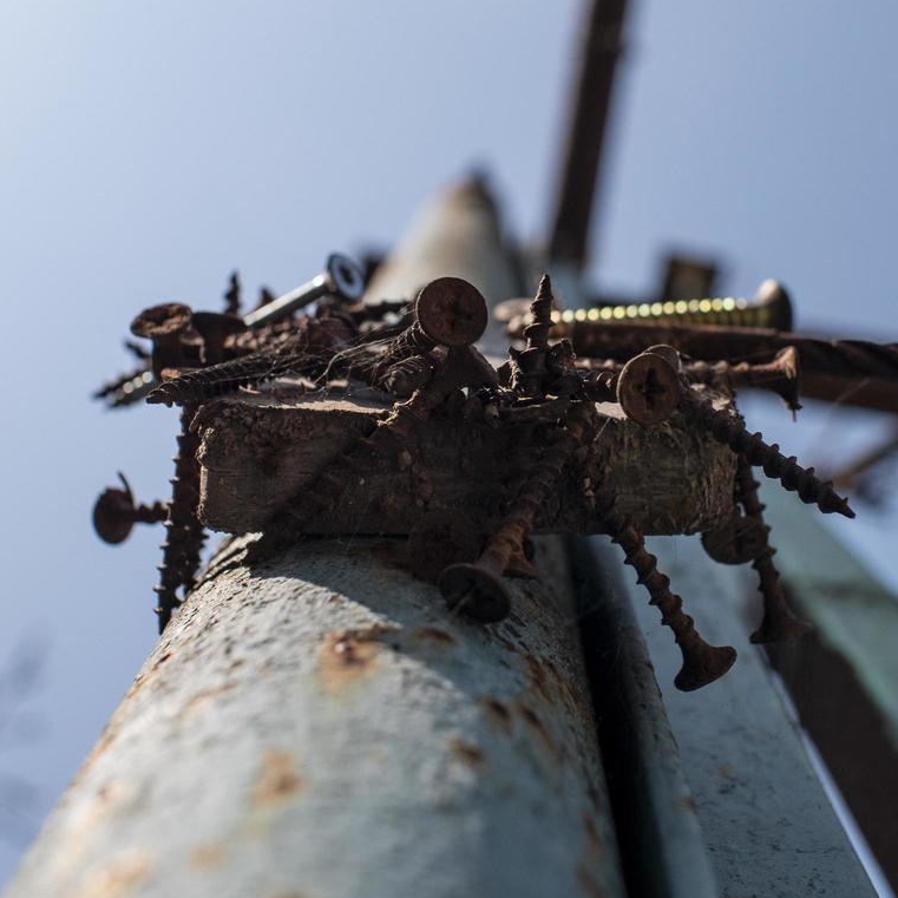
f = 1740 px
The rusty screw at <759, 449> sits 9.3 in from the camera.
